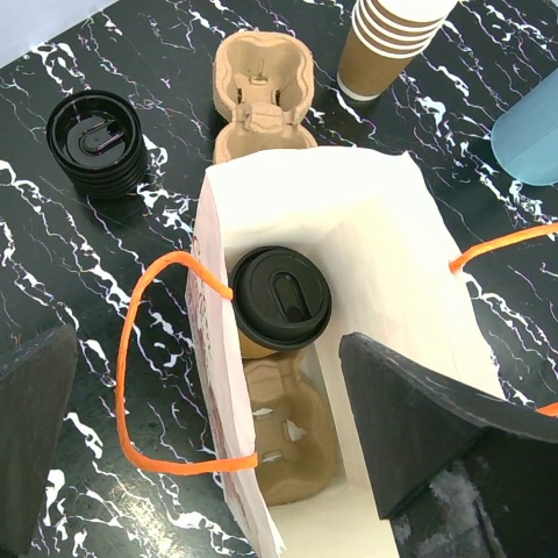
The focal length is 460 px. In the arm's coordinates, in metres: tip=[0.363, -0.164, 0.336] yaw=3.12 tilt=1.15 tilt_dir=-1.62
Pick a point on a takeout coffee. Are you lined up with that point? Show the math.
Takeout coffee: pixel (280, 291)
Going straight down, the gripper lands at: (191, 391)
Error right in the picture ≈ 0.066 m
Error up in the picture ≈ 0.072 m
Picture right, in the arm's axes = (cos(yaw), sin(yaw)) = (cos(3.12), sin(3.12)) = (-1.000, 0.022)
Picture up, in the arm's axes = (-sin(yaw), cos(yaw)) = (-0.022, -1.000)
Move = error right · picture right + error up · picture up = 0.066 · (-1.000, 0.022) + 0.072 · (-0.022, -1.000) = (-0.068, -0.071) m
Goal = tip + move = (0.363, -0.164) + (-0.068, -0.071) = (0.295, -0.235) m
Distance to move = √((-0.068)² + (-0.071)²) = 0.098 m
Lined up (within 0.02 m)? 0.098 ≥ 0.02, so no
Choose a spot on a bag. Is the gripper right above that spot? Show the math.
Bag: pixel (352, 208)
Going straight down, the gripper lands at: (191, 391)
Error right in the picture ≈ 0.099 m
Error up in the picture ≈ 0.108 m
Picture right, in the arm's axes = (cos(yaw), sin(yaw)) = (cos(3.12), sin(3.12)) = (-1.000, 0.022)
Picture up, in the arm's axes = (-sin(yaw), cos(yaw)) = (-0.022, -1.000)
Move = error right · picture right + error up · picture up = 0.099 · (-1.000, 0.022) + 0.108 · (-0.022, -1.000) = (-0.101, -0.106) m
Goal = tip + move = (0.363, -0.164) + (-0.101, -0.106) = (0.262, -0.270) m
Distance to move = √((-0.101)² + (-0.106)²) = 0.146 m
Lined up (within 0.02 m)? 0.146 ≥ 0.02, so no
